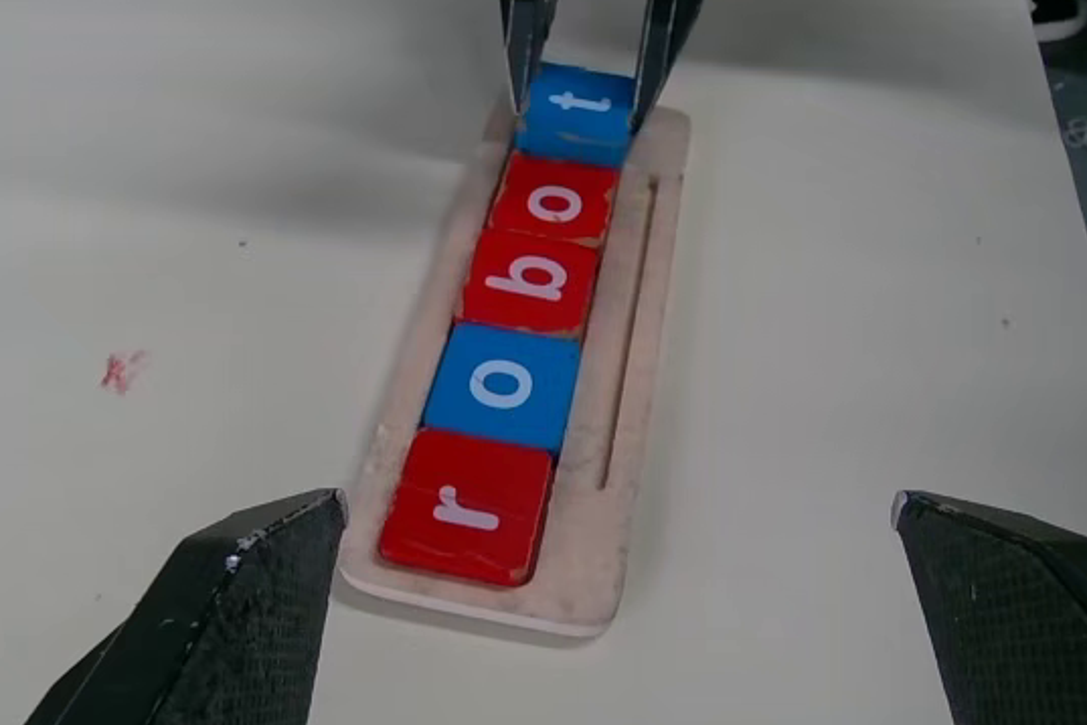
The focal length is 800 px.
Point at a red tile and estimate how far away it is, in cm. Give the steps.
Pixel: (468, 511)
Edges: (397, 492), (542, 522)
Apparent span = sqrt((542 - 397)**2 + (522 - 492)**2) = 148 px
Real span ~ 3.1 cm
Depth = focal length * real span / apparent span = 800 * 3.1 / 148 = 16.8 cm
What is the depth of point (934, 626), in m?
0.09
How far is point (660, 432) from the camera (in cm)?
18.9
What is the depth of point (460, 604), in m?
0.16
